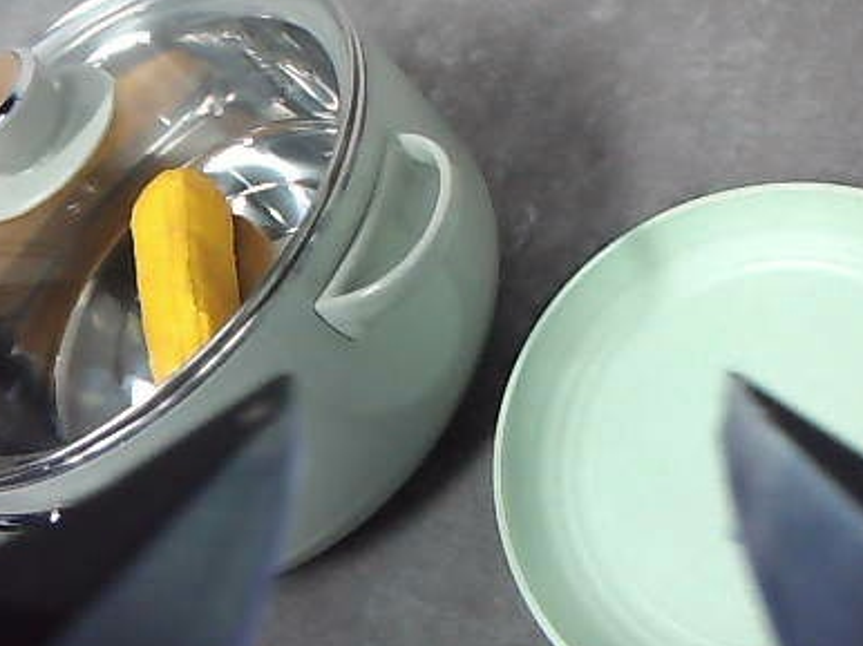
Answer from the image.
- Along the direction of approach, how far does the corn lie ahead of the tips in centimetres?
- 26.8 cm.
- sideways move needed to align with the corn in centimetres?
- 13.6 cm to the left.
